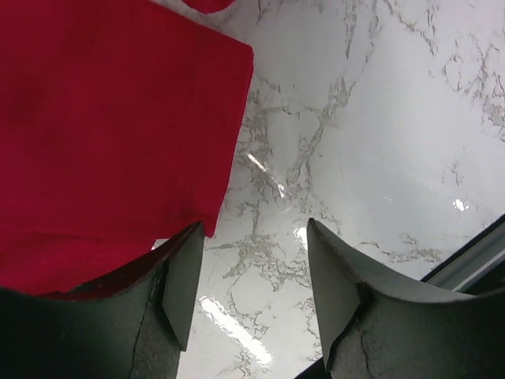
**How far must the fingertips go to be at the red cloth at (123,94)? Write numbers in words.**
Eight centimetres.

